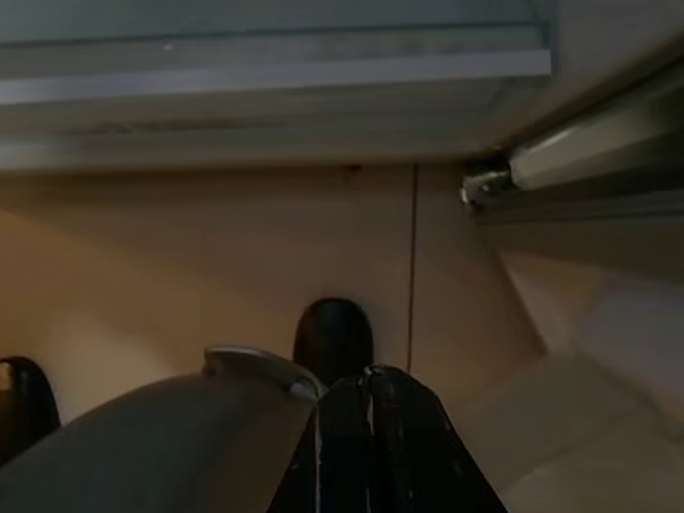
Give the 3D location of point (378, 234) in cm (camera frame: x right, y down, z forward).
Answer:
(3.3, -2.0, 67.4)

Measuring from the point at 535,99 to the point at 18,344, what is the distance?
0.533m

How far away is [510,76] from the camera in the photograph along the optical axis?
1.116 feet

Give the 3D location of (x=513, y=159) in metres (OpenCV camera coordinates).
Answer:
(0.130, -0.073, 0.560)

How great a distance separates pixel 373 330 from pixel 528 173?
0.226 m

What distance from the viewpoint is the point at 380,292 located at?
675 mm

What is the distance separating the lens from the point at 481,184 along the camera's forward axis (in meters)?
0.613

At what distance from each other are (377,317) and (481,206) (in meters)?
0.144

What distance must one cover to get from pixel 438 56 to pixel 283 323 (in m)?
0.386

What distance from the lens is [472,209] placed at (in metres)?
0.637

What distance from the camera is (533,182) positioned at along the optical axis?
51.0 centimetres

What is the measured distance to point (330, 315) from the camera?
66.2 cm

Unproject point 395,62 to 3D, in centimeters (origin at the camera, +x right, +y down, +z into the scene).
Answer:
(2.4, -9.0, 34.1)

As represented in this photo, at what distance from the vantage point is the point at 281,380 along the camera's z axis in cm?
32.4

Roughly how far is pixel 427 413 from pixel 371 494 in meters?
0.016

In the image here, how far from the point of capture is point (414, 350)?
26.54 inches

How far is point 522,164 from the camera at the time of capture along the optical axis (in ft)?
1.731

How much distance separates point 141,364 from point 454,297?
11.78 inches
